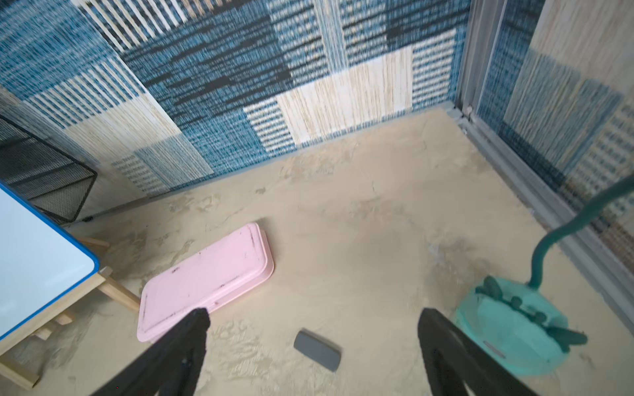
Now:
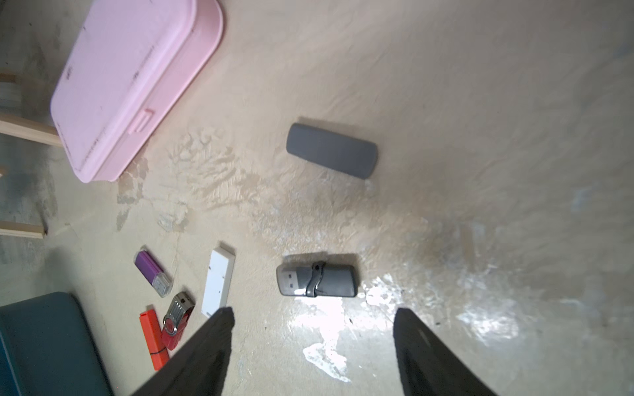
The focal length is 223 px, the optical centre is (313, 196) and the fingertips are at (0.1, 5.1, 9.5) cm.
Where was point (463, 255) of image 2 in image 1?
out of view
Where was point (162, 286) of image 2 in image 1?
out of view
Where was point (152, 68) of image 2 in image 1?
[232, 284]
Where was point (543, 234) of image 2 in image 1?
out of view
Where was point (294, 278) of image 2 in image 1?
out of view
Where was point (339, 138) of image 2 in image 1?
[322, 345]
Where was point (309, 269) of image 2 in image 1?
out of view
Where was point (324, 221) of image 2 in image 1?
out of view
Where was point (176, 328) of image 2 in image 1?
out of view
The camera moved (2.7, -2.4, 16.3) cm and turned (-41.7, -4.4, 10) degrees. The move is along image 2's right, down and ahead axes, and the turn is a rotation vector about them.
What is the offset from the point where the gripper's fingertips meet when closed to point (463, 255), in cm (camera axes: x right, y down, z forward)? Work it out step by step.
In image 1: out of view, so can't triangulate
Depth ≈ 11.2 cm
Right of the camera ≈ 7.6 cm
Down from the camera ≈ 2.8 cm
Offset = (right, down, depth) − fingertips = (7.6, 2.8, 11.2) − (0.1, 5.1, 9.5) = (7.5, -2.3, 1.7) cm
Between the fingers? no
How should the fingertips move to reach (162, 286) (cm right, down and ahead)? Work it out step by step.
In image 1: out of view, so can't triangulate
Depth ≈ 21.0 cm
Right of the camera ≈ -14.2 cm
Down from the camera ≈ 8.0 cm
Offset = (right, down, depth) − fingertips = (-14.2, 8.0, 21.0) − (0.1, 5.1, 9.5) = (-14.3, 2.9, 11.5) cm
Between the fingers? no
